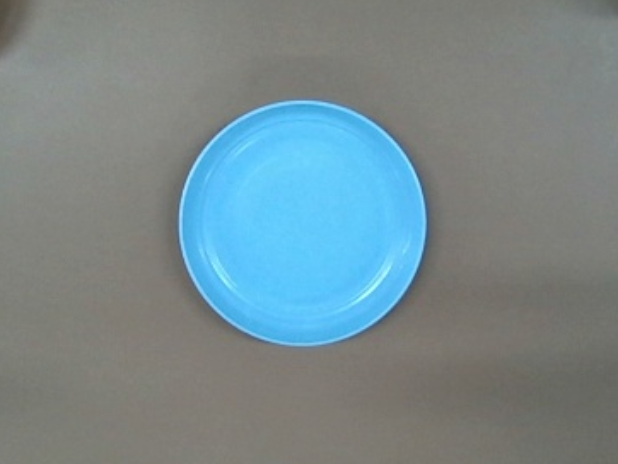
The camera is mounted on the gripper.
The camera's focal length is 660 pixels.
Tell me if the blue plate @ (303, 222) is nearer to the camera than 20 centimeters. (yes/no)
No
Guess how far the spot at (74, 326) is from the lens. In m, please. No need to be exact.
0.56 meters
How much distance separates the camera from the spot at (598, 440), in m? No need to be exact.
0.58 meters
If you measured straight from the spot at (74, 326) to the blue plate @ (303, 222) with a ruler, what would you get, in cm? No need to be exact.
22 centimeters
